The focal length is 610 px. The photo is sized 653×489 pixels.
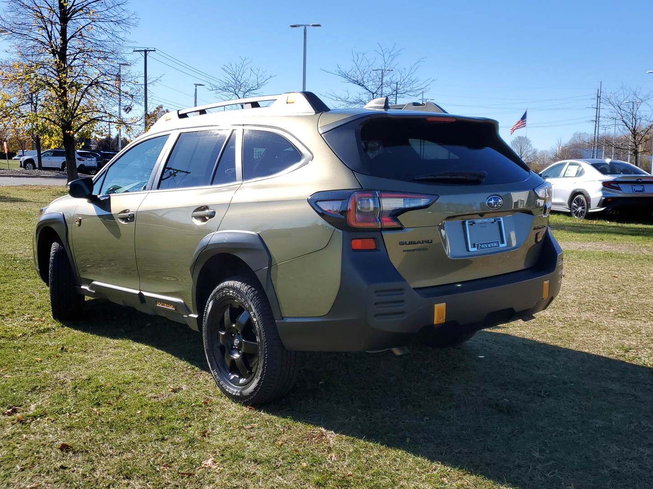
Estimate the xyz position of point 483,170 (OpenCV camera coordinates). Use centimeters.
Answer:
(93, -44, 357)

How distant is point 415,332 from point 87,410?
6.35ft

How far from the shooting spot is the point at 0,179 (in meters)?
33.3

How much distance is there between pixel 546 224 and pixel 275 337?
1.91 meters

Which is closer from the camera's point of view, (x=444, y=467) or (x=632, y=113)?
(x=444, y=467)

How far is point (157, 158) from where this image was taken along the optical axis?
4555 mm

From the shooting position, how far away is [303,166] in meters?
3.36

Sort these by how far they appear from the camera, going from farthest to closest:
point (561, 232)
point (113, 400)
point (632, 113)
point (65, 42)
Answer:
point (632, 113) → point (65, 42) → point (561, 232) → point (113, 400)

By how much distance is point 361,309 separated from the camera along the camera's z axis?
304 centimetres

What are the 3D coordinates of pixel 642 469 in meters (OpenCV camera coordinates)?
(1.51, 1.08, 2.87)

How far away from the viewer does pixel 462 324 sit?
3292 mm

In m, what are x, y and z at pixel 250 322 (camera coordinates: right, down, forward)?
(-0.45, 0.46, 3.59)

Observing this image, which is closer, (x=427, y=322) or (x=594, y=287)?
(x=427, y=322)

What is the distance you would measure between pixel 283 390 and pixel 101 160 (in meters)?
42.8

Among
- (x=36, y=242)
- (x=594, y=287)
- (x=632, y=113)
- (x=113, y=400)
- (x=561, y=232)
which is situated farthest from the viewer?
(x=632, y=113)

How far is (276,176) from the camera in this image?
348 centimetres

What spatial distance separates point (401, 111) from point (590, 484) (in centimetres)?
215

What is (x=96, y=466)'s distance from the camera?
9.53 ft

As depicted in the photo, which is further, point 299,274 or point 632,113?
point 632,113

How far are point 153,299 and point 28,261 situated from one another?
486 cm

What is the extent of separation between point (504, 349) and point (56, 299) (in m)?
3.81

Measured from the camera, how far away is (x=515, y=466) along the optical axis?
9.52 feet

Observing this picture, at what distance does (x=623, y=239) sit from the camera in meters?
11.7
